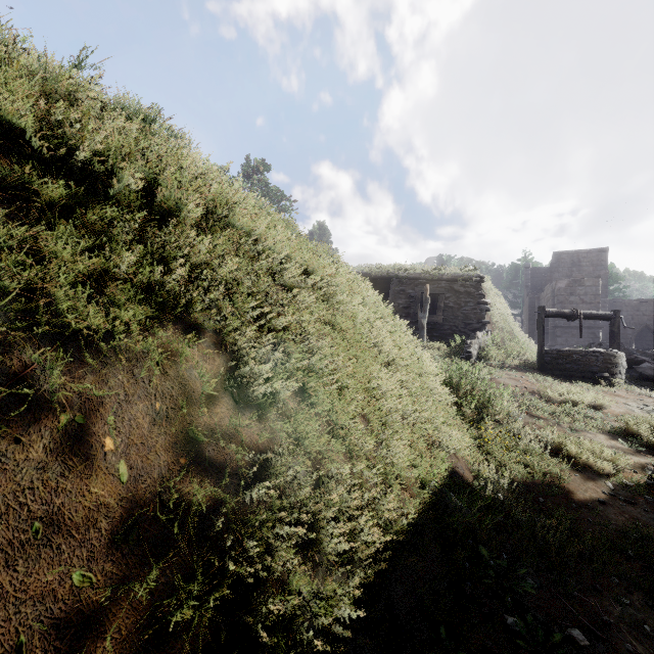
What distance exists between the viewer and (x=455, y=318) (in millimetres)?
12617

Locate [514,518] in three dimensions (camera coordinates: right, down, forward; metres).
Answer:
(1.72, 1.76, 3.00)

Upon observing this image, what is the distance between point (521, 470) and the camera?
387cm

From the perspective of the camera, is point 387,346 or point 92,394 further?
point 387,346

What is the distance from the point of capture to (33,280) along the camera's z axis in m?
1.34

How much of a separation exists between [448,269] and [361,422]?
11.5 m

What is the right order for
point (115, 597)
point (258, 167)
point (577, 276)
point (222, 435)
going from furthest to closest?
point (258, 167), point (577, 276), point (222, 435), point (115, 597)

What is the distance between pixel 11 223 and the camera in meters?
1.34

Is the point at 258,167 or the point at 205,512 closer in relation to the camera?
the point at 205,512

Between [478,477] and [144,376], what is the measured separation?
3.62 m

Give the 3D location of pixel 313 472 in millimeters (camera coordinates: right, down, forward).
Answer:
(-73, 767, 1722)

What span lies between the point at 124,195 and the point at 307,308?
1.46 m

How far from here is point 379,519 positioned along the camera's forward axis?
208 centimetres

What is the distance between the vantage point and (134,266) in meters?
1.65

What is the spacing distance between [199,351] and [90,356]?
1.63 ft

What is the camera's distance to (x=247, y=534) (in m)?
1.44

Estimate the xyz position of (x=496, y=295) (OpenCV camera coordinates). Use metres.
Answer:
(6.79, -1.25, 13.13)

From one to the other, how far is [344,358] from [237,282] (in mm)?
1288

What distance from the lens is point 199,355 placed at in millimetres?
1769

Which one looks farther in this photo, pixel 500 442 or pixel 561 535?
pixel 500 442

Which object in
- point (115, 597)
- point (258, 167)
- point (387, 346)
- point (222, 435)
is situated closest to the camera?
point (115, 597)

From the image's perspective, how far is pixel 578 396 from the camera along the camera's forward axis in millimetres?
6414

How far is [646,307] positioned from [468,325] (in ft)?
91.3
